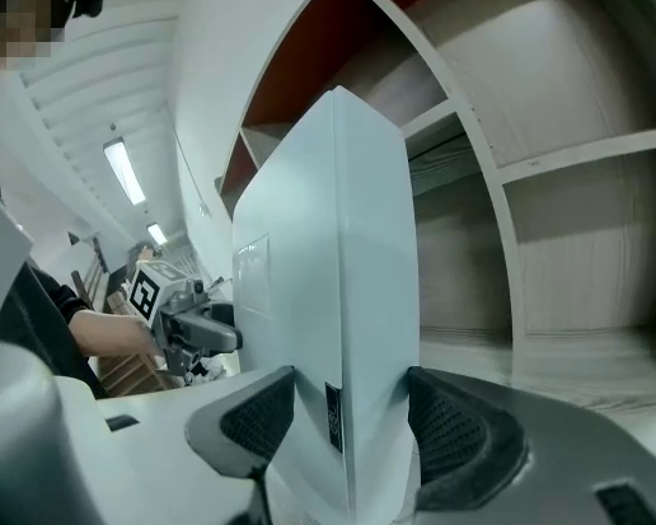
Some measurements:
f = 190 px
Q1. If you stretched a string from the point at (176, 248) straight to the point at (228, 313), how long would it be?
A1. 186.9 inches.

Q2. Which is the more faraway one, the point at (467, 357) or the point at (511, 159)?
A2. The point at (467, 357).

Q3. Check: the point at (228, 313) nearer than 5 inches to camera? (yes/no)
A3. No.

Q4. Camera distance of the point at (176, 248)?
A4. 147.5 inches.

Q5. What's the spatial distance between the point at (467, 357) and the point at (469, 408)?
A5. 12.4 inches.

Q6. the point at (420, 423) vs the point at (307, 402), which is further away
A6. The point at (307, 402).

